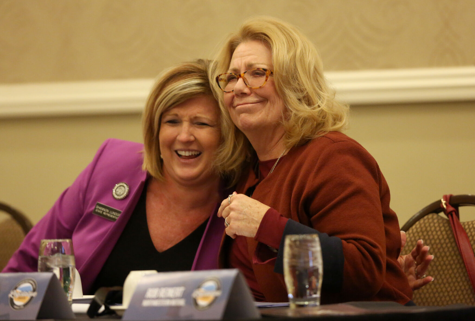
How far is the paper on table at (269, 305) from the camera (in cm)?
362.8
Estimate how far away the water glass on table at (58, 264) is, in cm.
367.7
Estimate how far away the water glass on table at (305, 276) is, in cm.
344.8
